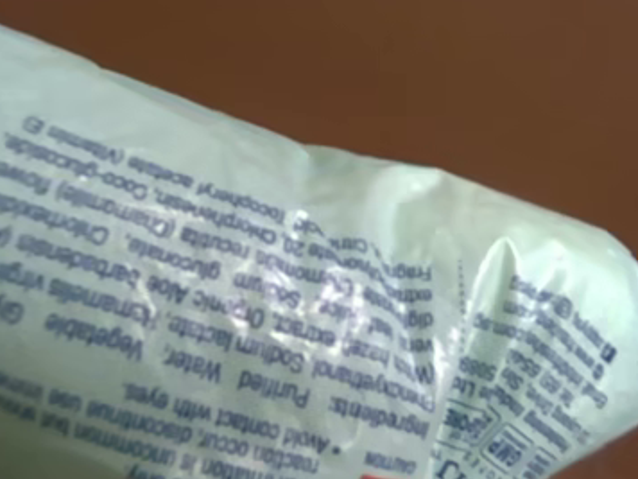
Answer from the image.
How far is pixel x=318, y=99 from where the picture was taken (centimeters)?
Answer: 53.2 cm
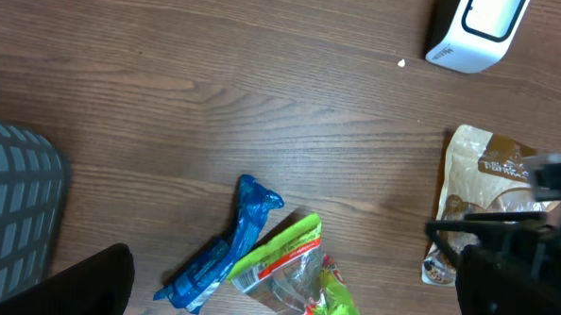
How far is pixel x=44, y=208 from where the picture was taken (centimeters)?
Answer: 29.8 cm
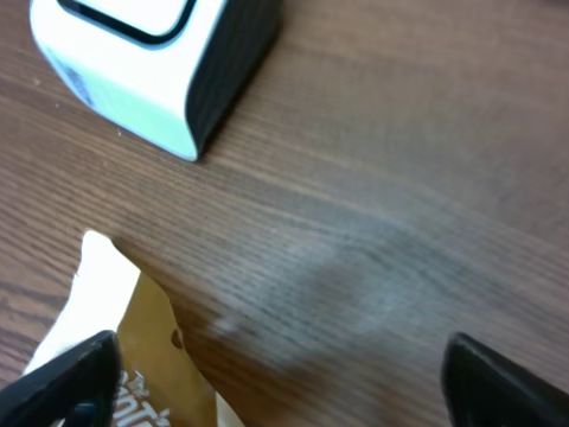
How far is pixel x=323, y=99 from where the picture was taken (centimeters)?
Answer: 20.9 cm
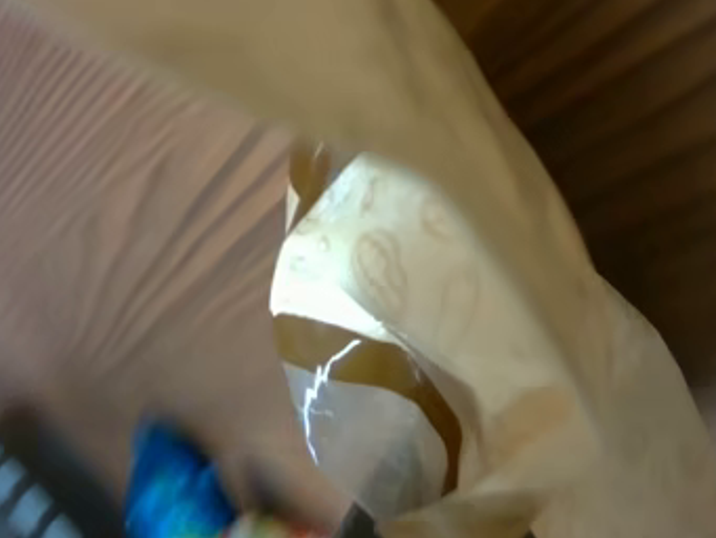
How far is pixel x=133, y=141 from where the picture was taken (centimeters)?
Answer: 24.9 cm
